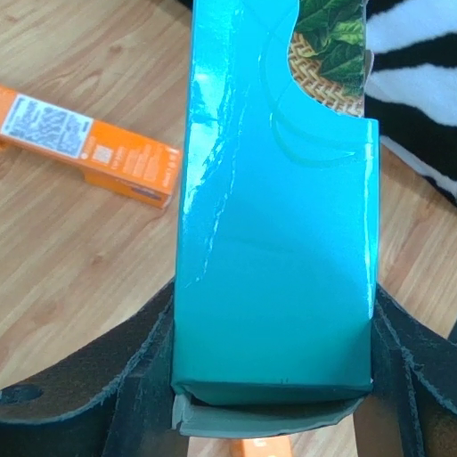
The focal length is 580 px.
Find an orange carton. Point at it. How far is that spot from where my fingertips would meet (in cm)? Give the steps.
Where the fingertips would meet: at (276, 288), depth ≈ 14.9 cm
Orange carton: at (126, 161), depth ≈ 41.4 cm
Forward = object depth - fingertip depth = 41.4 - 14.9 = 26.5 cm
Right of the fingertips ≈ -10.9 cm
Down from the fingertips ≈ -5.7 cm
Straight-line distance = √(forward² + right² + down²) = √(26.5² + (-10.9)² + (-5.7)²) = 29.2 cm
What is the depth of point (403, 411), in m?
0.083
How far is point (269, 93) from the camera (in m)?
0.119
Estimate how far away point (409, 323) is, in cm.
10.7
